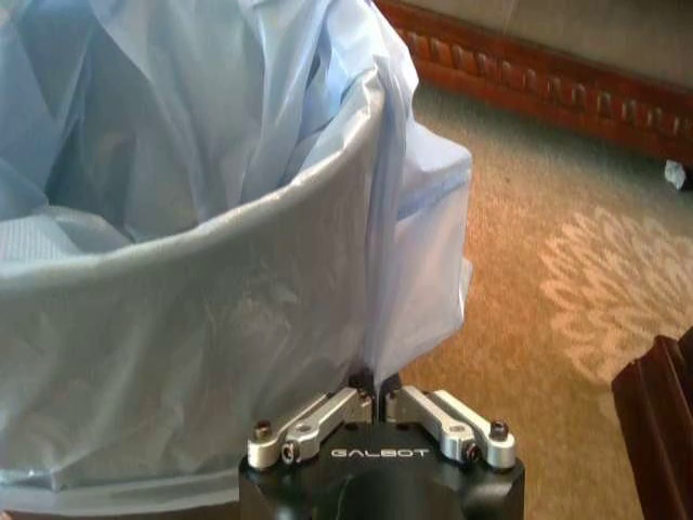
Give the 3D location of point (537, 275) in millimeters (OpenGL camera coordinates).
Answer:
(268, -9, -503)

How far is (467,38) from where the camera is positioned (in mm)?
565

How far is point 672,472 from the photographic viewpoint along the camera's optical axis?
318 mm

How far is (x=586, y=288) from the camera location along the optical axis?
0.504m

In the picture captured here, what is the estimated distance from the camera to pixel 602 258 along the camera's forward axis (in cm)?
54.7

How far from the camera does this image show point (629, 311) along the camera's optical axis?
1.606 ft

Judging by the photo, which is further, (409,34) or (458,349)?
(409,34)

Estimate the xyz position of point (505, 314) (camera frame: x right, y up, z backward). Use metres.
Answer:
(0.200, -0.046, -0.454)

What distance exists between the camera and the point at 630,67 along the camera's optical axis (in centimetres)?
54.5

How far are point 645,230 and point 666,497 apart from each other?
422 mm

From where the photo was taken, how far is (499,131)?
0.724 metres

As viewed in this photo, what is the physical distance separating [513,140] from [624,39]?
0.700 feet

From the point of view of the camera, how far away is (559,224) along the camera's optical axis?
57.9 cm

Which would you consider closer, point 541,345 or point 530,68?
point 541,345

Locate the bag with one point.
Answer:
(195, 294)

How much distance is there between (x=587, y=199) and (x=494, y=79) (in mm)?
243

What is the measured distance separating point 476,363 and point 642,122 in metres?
0.446

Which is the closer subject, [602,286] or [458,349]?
[458,349]
